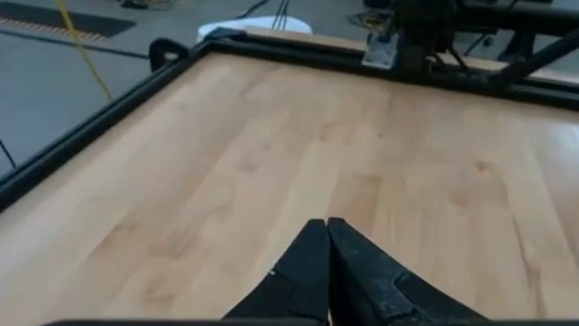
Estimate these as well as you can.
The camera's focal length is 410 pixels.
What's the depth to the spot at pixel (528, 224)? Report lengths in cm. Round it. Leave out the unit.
41

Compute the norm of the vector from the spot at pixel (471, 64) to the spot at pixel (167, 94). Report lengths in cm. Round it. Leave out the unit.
54

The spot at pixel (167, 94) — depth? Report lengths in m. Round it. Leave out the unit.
0.61

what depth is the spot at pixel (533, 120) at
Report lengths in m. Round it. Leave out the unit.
0.60

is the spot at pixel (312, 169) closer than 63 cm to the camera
yep

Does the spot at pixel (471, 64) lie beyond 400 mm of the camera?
yep

